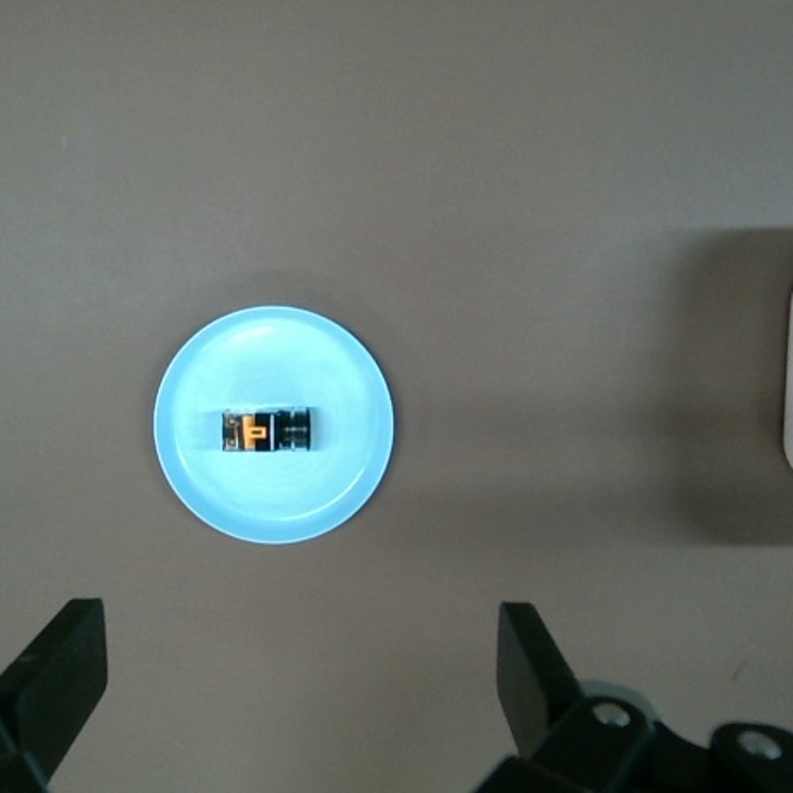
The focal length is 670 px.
- At which pixel can you see a blue dish, and how far away, in centimeters?
- (202, 485), 53.7 cm
- Point to the orange switch.
- (266, 428)
